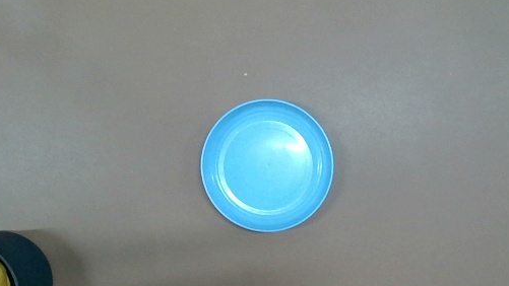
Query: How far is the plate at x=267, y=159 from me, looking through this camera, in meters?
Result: Maybe 0.60m.
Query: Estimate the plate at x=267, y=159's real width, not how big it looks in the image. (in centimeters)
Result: 19cm
